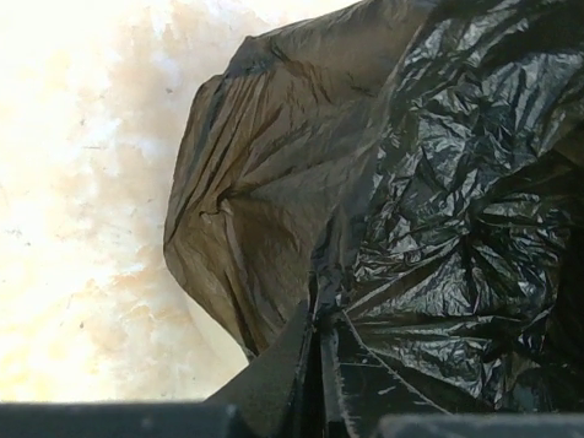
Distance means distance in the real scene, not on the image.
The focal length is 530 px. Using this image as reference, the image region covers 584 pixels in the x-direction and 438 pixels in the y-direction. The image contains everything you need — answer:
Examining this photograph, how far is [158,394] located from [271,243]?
18.5 cm

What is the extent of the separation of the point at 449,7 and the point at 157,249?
0.25 meters

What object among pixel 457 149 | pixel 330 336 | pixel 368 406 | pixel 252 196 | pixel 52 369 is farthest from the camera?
pixel 52 369

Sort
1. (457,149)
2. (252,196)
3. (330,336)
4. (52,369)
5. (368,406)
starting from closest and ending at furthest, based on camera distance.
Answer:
(368,406) → (330,336) → (457,149) → (252,196) → (52,369)

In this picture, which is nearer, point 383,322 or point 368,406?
point 368,406

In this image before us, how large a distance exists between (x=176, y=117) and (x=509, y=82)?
24.5 cm

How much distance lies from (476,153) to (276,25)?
0.28 meters

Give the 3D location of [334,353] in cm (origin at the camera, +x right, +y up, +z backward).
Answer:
(0.8, -2.6, -10.2)

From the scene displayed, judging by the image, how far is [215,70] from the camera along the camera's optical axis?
0.39 metres

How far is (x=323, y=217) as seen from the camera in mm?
189

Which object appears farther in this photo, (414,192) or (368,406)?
(414,192)

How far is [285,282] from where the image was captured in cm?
21.6

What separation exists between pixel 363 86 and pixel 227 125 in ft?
0.24

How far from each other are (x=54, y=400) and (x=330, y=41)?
10.05 inches

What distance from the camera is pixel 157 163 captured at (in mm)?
362

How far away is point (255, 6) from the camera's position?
418mm

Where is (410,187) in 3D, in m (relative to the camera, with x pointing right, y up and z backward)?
(0.043, 0.011, -0.190)

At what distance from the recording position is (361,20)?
207mm

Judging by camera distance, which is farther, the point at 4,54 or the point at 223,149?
the point at 4,54

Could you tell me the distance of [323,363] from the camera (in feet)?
0.32

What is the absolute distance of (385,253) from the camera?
195 mm

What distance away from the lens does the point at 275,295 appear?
22.3 cm

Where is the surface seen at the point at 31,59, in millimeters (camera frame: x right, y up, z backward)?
(-152, 93, -322)
